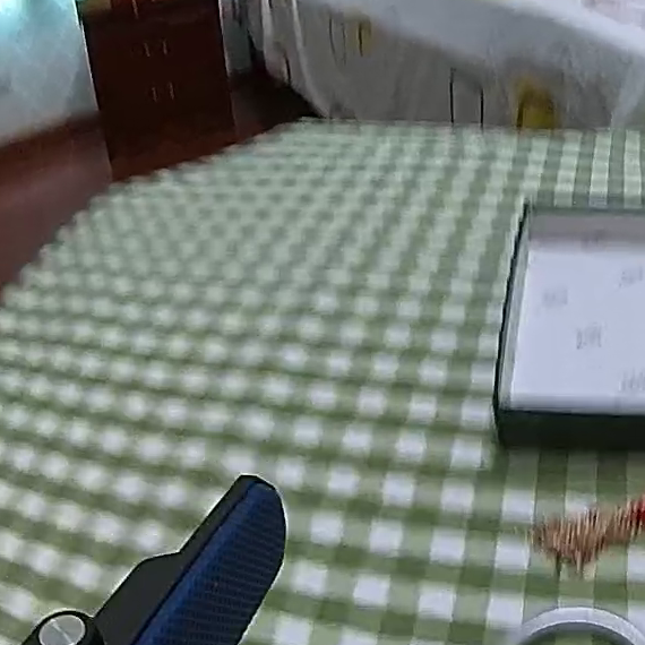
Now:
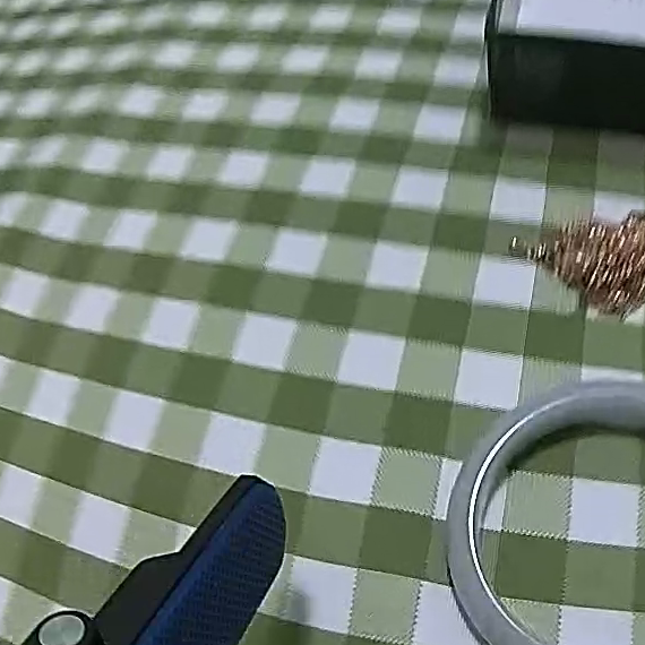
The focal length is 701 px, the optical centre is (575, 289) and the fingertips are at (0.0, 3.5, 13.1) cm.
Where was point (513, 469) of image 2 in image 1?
out of view
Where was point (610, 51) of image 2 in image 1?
[570, 416]
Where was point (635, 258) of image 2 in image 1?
[589, 536]
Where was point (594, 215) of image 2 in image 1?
[565, 510]
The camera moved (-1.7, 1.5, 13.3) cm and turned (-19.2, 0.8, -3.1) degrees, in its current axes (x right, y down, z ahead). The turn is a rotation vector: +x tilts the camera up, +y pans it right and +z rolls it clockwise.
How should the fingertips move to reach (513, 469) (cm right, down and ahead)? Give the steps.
In image 1: out of view, so can't triangulate
Depth ≈ 15.0 cm
Right of the camera ≈ -1.4 cm
Down from the camera ≈ 4.0 cm
From the fingertips = (right, down, depth) − fingertips = (-1.4, 4.0, 15.0) − (0.0, 3.5, 13.1) = (-1.4, 0.5, 1.9) cm
Between the fingers? no
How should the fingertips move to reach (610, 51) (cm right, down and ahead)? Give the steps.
In image 1: (570, 416)
Lens distortion: too large to triangulate
Depth ≈ 18.9 cm
Right of the camera ≈ 1.0 cm
Down from the camera ≈ -6.7 cm
From the fingertips = (right, down, depth) − fingertips = (1.0, -6.7, 18.9) − (0.0, 3.5, 13.1) = (1.0, -10.2, 5.8) cm
Between the fingers? no
